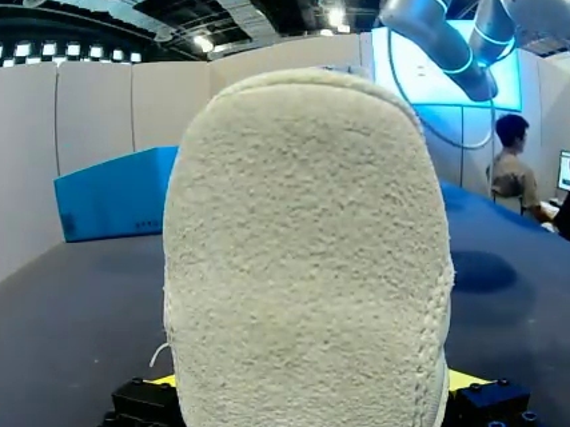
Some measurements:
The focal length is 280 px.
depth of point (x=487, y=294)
18.1 cm.
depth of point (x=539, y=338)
11.6 cm.
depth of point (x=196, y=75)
255.7 cm.
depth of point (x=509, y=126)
141.6 cm.
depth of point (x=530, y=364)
9.9 cm.
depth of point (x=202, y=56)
505.8 cm.
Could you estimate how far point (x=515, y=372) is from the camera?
9.8 cm.
